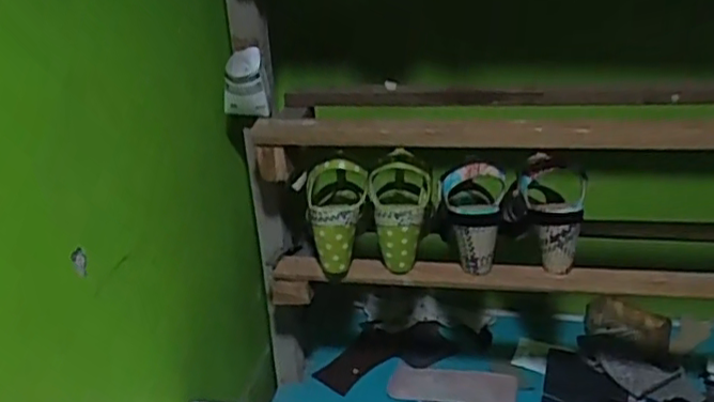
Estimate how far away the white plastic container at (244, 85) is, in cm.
79.3
